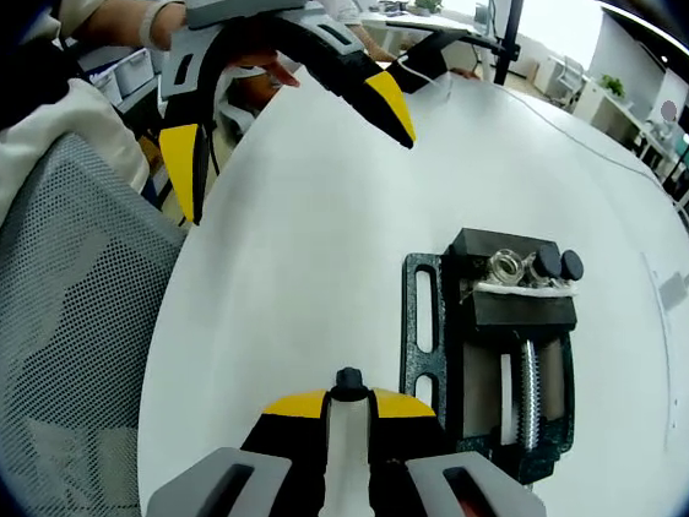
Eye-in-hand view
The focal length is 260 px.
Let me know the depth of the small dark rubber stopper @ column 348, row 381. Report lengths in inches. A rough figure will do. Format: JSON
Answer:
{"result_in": 5}
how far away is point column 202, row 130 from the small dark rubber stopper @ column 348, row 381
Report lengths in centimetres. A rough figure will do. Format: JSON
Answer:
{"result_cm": 15}
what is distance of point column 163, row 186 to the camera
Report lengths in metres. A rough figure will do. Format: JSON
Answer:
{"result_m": 1.25}
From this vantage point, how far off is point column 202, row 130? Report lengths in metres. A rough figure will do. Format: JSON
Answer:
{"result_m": 0.11}
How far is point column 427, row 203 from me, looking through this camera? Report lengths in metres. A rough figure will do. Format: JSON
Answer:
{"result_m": 0.21}
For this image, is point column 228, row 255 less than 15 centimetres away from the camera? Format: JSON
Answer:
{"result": false}
